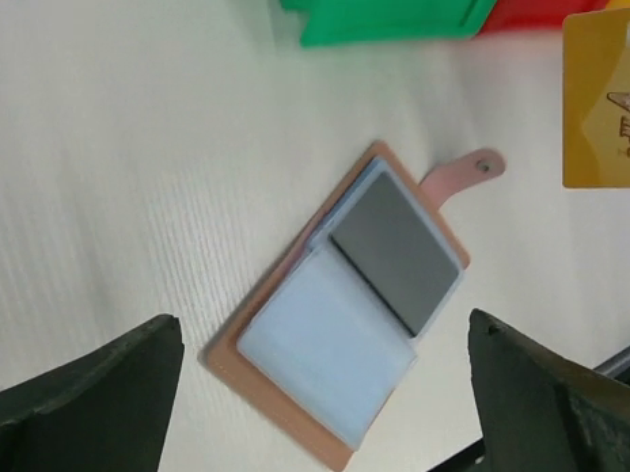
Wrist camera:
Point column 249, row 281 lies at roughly 26 cm from the camera.
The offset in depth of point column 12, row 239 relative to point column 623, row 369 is -24 cm.
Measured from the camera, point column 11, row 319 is 20 cm away.
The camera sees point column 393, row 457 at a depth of 31 cm.
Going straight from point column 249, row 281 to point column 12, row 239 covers 10 cm.
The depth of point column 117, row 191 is 23 cm.
